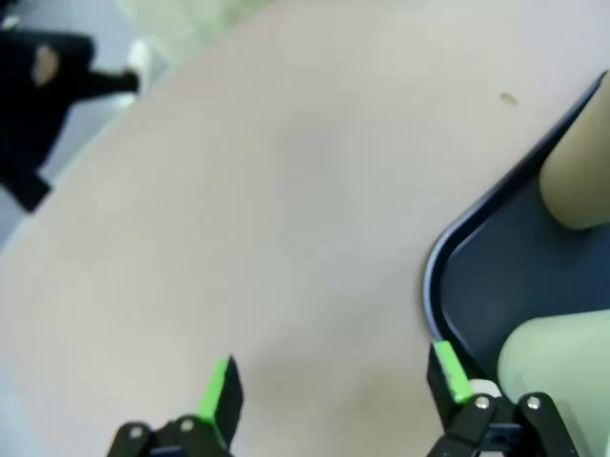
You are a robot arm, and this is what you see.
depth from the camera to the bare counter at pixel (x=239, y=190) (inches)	10.6
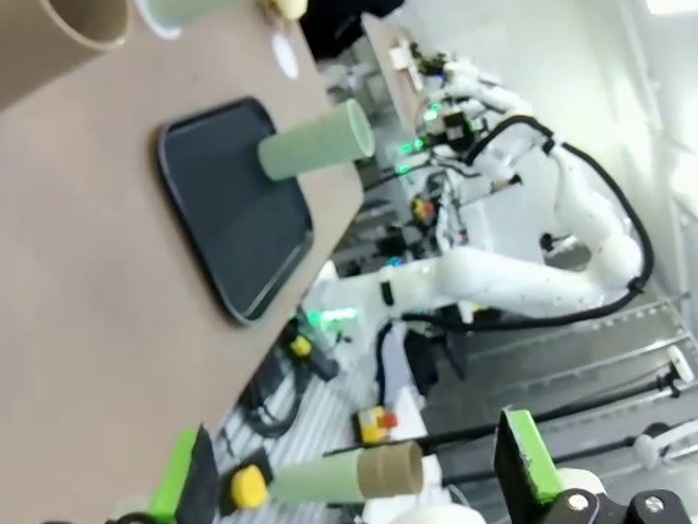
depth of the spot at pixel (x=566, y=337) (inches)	178.7
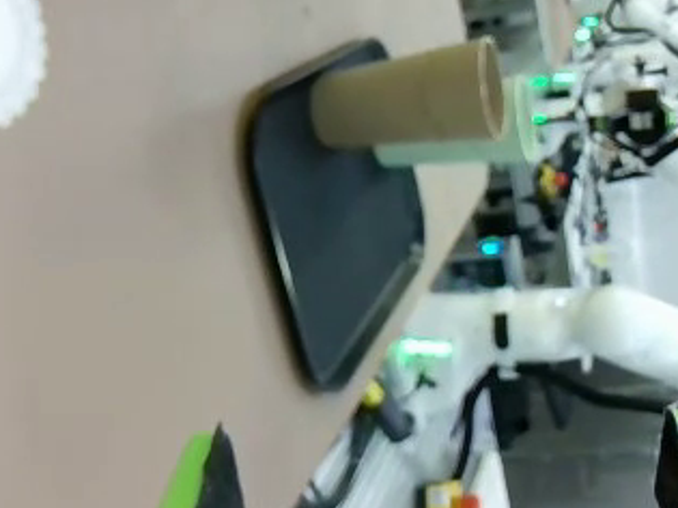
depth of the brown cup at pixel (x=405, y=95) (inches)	24.8
